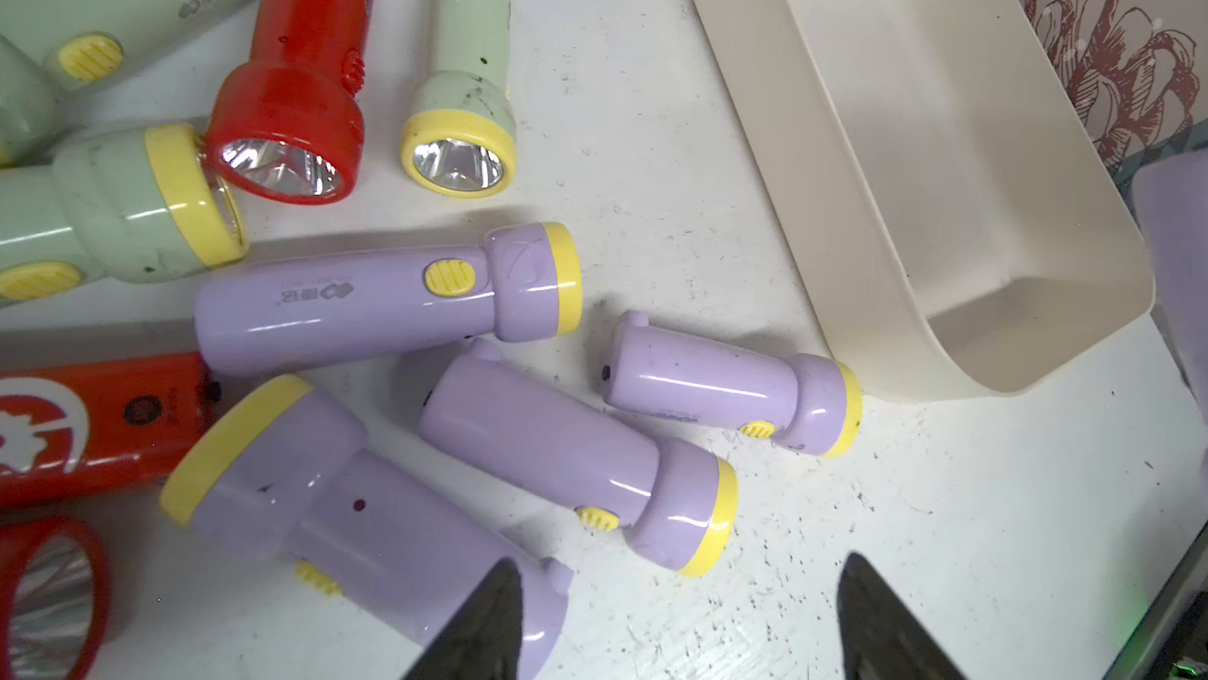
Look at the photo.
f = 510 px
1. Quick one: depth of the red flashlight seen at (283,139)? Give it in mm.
172
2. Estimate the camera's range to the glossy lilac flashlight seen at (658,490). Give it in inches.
7.6
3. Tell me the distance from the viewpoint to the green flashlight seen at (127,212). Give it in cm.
14.9
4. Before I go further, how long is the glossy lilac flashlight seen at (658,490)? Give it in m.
0.119
